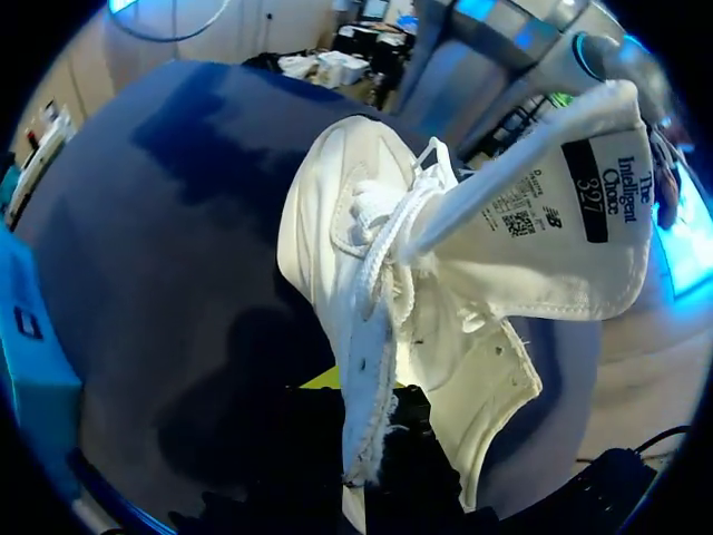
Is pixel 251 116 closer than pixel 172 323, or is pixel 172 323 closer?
pixel 172 323

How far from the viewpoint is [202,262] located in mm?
215

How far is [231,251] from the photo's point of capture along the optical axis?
0.228 metres

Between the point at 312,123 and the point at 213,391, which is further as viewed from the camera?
the point at 312,123

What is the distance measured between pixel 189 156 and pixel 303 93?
25.0 centimetres

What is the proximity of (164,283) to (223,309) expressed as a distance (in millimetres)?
81

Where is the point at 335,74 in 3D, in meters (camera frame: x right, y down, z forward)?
(-0.159, -1.715, 1.490)

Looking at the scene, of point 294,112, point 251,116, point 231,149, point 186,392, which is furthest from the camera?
point 294,112

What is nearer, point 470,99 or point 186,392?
point 186,392

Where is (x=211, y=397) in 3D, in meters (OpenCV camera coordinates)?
(-0.139, 0.121, 0.175)

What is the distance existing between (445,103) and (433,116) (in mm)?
63

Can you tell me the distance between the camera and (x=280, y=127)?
1.001 feet

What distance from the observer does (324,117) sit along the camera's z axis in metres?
0.336

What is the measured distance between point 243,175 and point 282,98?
21.0cm

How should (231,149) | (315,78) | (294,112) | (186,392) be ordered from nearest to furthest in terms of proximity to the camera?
(186,392)
(231,149)
(294,112)
(315,78)

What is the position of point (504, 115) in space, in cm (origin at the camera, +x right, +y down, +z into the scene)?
(47.6, -50.1, 50.8)

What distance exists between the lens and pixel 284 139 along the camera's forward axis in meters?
0.298

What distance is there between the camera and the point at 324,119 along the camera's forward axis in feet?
1.096

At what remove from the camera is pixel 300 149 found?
0.297m

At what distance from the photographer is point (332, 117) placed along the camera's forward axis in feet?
1.117

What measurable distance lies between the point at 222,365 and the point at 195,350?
3.2cm

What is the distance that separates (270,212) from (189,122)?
27.0 centimetres

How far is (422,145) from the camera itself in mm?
375
